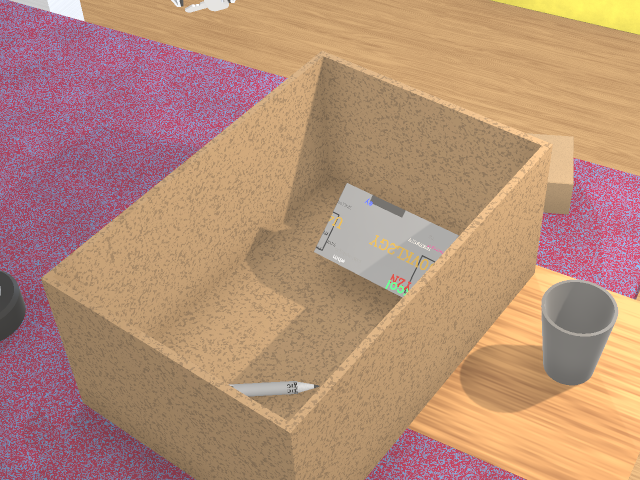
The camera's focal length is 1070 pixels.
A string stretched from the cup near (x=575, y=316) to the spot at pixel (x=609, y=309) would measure 4 centimeters.
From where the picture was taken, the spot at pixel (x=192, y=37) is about 293 centimeters away.
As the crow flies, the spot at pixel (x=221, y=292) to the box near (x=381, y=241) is 18 centimeters.
